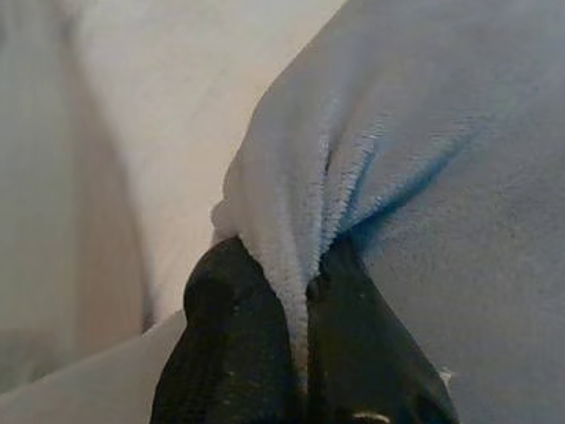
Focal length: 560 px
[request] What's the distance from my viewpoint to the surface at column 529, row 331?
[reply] 9.3 centimeters or so.
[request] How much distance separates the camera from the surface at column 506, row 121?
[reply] I'd estimate 11.1 centimeters.
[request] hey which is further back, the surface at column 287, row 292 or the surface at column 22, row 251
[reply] I'd go with the surface at column 22, row 251.
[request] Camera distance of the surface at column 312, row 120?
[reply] I'd estimate 9.6 centimeters.
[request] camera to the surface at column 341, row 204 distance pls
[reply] Somewhere near 9.1 centimeters.
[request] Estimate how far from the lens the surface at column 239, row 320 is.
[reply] Maybe 6.9 centimeters.
